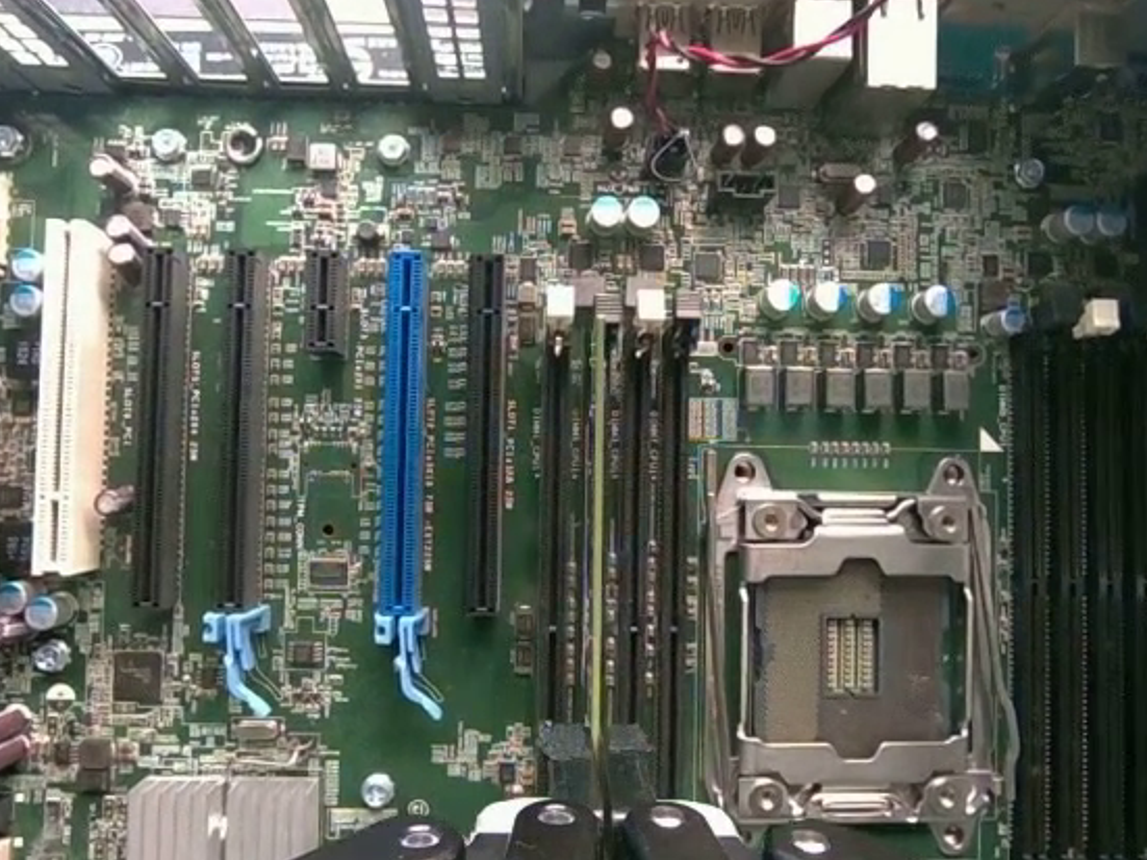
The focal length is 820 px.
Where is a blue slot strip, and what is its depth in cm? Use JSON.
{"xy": [400, 621], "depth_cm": 19.8}
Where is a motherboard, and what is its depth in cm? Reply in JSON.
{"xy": [577, 446], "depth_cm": 21.4}
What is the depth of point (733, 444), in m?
0.216
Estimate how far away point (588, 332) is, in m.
0.212
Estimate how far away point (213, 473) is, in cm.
21.0
